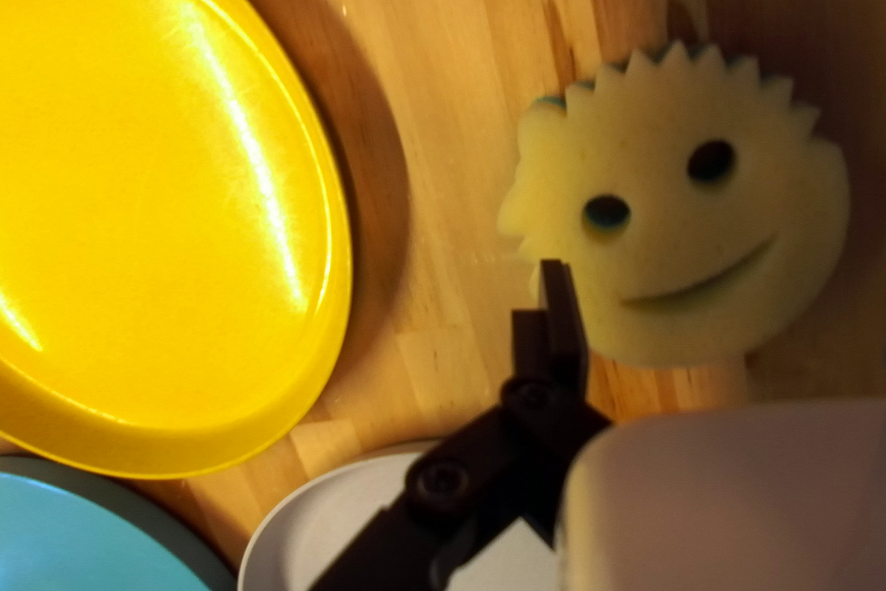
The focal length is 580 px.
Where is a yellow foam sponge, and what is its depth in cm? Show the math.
Position in the image: (678, 191)
Opposite edges: (591, 84), (782, 328)
Size in the image = sqrt((782 - 591)^2 + (328 - 84)^2) = 310 px
Real size ≈ 9.8 cm
Depth = focal length * real size / size in the image = 580 * 9.8 / 310 = 18.3 cm
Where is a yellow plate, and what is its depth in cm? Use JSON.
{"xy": [164, 257], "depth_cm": 25.0}
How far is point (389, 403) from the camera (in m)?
0.266
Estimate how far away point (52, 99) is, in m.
0.230
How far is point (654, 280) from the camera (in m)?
0.184
